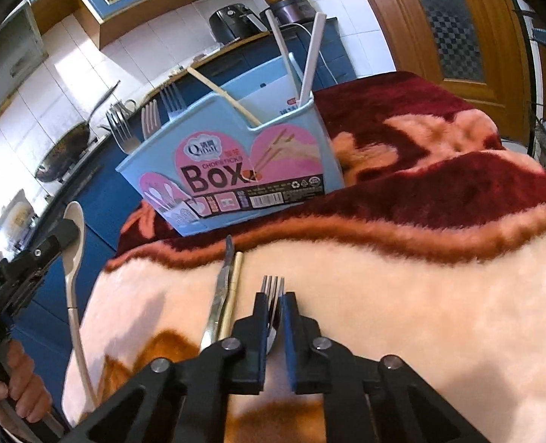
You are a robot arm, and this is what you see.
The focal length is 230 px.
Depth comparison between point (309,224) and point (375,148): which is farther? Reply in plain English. Point (375,148) sits farther back.
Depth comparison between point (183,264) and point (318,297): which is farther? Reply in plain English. Point (183,264) sits farther back.
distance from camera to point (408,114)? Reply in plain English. About 20.2 cm from the camera.
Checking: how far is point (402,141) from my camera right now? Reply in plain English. The depth is 18.8 cm.
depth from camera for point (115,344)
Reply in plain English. Estimated at 17.6 cm.
